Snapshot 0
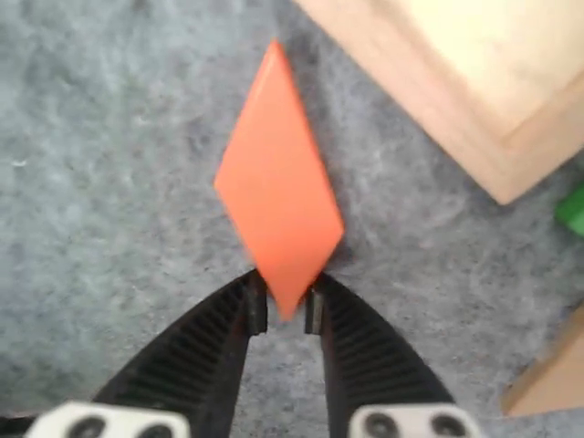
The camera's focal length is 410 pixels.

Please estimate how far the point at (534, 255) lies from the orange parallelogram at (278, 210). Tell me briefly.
Roughly 2.8 inches.

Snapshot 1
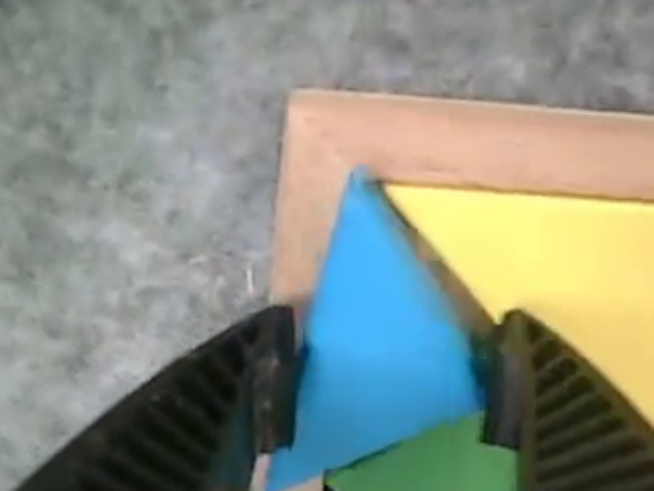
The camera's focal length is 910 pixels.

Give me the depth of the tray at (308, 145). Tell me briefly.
Somewhere near 4.7 inches.

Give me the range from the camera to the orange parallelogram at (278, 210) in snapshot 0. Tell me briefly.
3.9 inches or so.

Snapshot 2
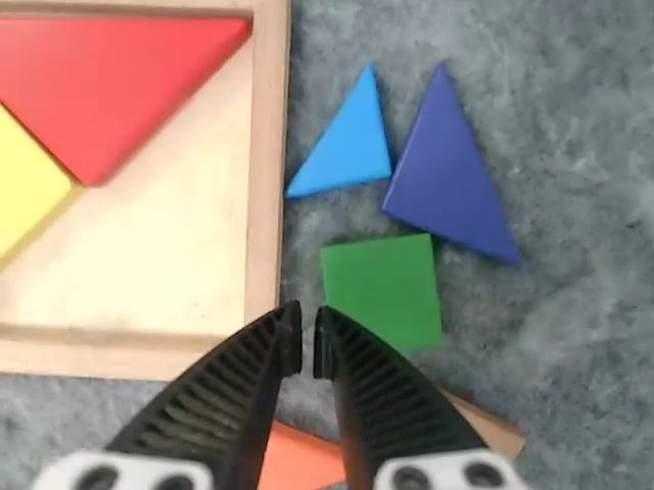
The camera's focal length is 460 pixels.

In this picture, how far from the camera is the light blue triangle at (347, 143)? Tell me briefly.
Around 5.5 inches.

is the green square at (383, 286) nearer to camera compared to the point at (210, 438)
No.

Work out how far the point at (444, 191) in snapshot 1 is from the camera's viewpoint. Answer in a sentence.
That's 4.9 inches.

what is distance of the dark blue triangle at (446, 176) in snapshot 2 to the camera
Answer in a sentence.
I'd say 5.5 inches.

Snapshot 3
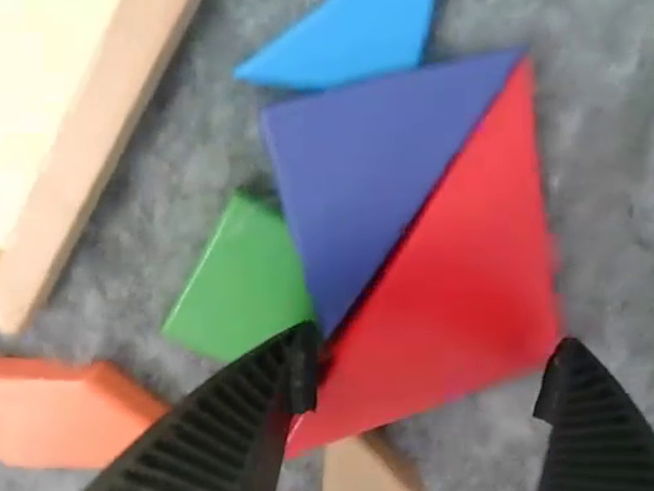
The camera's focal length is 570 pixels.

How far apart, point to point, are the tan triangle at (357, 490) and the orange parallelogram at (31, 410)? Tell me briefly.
Approximately 3.0 inches.

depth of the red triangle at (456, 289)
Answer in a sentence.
I'd estimate 4.6 inches.

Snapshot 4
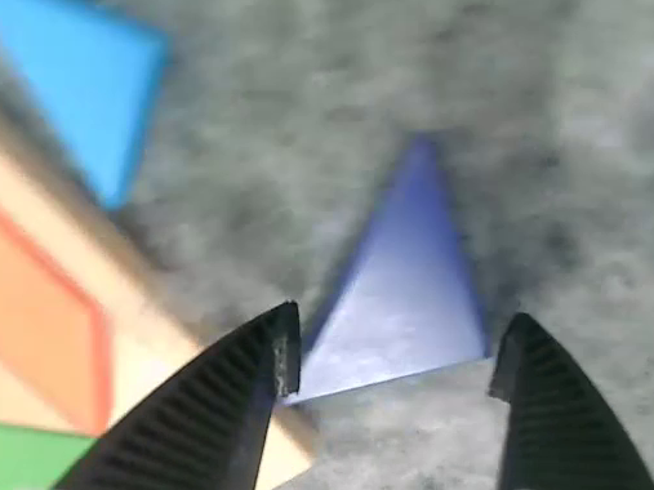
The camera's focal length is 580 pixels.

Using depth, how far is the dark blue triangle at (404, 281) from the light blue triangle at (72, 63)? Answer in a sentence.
My estimate is 2.8 inches.

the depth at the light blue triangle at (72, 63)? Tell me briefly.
Roughly 3.9 inches from the viewpoint.

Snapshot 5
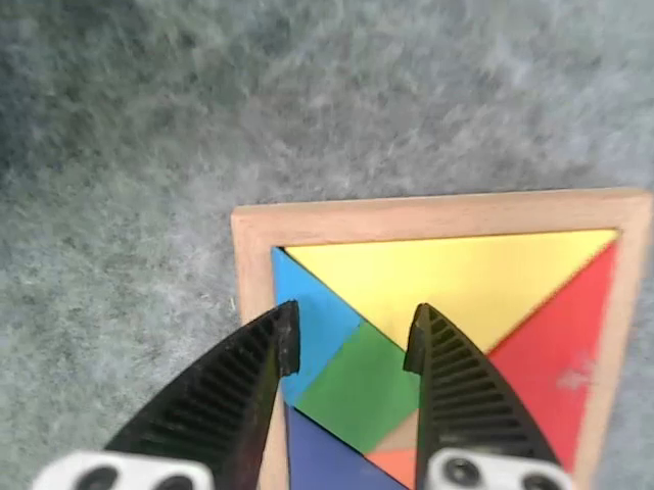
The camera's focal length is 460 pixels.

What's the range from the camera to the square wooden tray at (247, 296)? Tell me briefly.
5.2 inches, roughly.

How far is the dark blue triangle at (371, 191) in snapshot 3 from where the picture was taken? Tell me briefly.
Estimated at 4.3 inches.

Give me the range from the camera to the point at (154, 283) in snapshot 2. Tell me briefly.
Maybe 5.8 inches.

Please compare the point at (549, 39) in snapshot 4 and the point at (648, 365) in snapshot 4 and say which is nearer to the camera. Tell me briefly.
The point at (549, 39) in snapshot 4.

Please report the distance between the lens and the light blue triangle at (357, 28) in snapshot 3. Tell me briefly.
4.0 inches or so.

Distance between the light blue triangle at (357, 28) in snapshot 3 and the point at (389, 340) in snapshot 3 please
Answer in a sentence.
It comes to 2.4 inches.

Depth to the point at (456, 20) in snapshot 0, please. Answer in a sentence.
It's 3.3 inches away.

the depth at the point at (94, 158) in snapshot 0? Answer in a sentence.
Its depth is about 4.1 inches.

